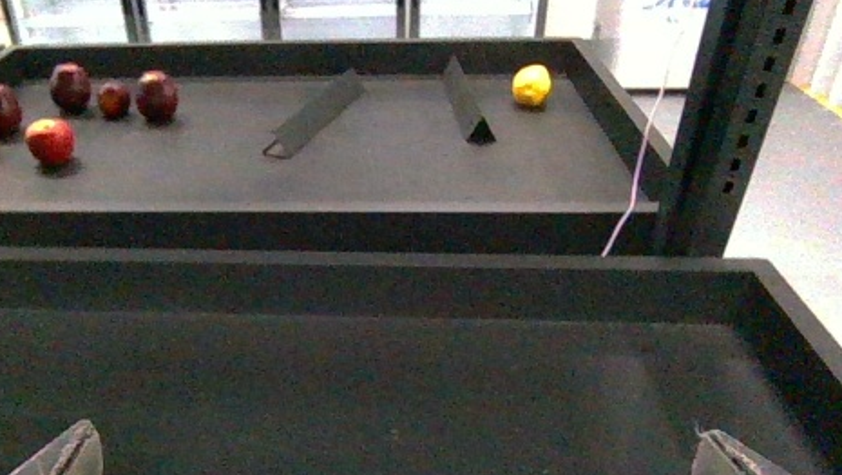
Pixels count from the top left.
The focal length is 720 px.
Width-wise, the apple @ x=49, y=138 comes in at 7.5 cm.
